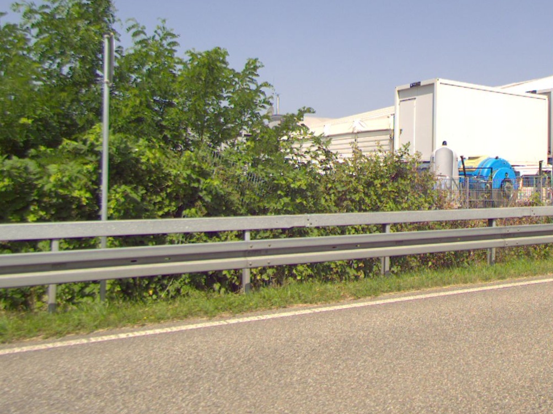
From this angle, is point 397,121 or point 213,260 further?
point 397,121

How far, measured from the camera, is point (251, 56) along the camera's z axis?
34.1 ft

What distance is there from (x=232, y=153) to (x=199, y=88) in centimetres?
117

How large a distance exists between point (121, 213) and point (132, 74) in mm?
2844

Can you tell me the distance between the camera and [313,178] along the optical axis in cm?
827

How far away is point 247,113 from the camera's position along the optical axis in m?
9.41

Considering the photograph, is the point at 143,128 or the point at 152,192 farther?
the point at 143,128

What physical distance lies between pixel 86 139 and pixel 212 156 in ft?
6.05

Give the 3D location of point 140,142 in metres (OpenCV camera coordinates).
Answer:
(-1.74, -0.81, 7.35)

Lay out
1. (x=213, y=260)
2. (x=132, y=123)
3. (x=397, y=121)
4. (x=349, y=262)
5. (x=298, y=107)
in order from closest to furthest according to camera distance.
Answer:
(x=213, y=260)
(x=132, y=123)
(x=349, y=262)
(x=298, y=107)
(x=397, y=121)

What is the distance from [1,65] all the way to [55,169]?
3.51m

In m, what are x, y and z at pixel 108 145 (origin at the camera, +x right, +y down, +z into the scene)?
(-2.07, -0.76, 7.17)

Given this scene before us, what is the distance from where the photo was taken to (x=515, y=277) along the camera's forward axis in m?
6.99

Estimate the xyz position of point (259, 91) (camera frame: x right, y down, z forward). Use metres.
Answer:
(-0.26, -1.81, 8.82)

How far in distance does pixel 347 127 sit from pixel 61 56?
16451mm

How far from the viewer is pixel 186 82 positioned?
876cm

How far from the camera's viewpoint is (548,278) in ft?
22.4

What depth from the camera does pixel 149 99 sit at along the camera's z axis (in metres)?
8.84

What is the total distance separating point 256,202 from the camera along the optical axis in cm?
847

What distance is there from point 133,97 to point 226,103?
1672 mm

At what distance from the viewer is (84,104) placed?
27.1 feet

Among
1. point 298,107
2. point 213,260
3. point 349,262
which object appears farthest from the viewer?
point 298,107

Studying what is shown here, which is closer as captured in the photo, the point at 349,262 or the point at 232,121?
the point at 349,262
